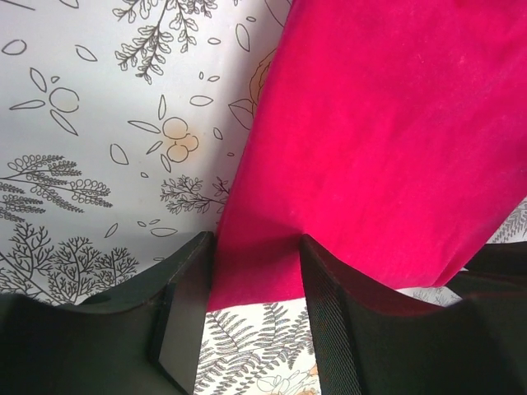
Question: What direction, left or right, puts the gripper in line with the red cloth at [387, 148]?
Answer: right

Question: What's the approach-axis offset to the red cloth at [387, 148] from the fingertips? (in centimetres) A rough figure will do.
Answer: 4 centimetres

